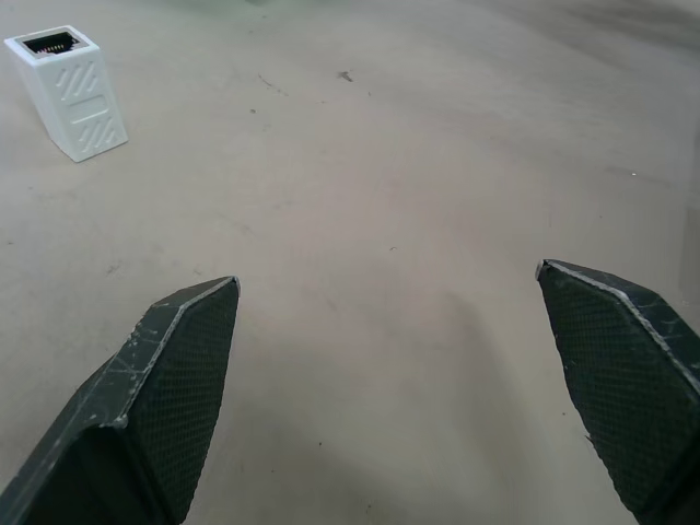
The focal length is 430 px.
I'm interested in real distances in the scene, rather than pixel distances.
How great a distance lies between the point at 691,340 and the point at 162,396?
0.08m

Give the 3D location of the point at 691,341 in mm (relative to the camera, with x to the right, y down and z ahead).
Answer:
(50, 11, 62)

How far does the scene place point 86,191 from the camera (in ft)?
0.48

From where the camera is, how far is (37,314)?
0.379ft

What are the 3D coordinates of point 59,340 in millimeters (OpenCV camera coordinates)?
(-76, 20, 111)

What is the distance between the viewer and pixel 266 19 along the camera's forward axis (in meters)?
0.23

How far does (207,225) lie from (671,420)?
128 mm

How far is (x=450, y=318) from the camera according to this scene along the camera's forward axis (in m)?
0.13

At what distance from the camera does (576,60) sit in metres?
0.24

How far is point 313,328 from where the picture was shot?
0.12 m

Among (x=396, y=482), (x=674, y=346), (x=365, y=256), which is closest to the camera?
(x=674, y=346)

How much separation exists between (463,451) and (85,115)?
0.16 m

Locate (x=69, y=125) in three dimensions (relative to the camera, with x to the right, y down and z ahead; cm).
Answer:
(-9.6, -4.8, 14.7)

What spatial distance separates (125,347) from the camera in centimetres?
6.5

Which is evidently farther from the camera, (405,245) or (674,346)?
(405,245)

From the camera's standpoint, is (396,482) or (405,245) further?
(405,245)

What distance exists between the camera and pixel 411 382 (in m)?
0.12

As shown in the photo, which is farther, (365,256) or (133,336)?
(365,256)

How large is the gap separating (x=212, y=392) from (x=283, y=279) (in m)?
0.05

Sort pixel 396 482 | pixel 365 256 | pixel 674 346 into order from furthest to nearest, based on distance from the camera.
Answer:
pixel 365 256 → pixel 396 482 → pixel 674 346

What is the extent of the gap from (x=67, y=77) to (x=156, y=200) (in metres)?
0.05

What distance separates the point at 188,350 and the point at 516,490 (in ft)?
0.27

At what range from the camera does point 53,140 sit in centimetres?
15.8
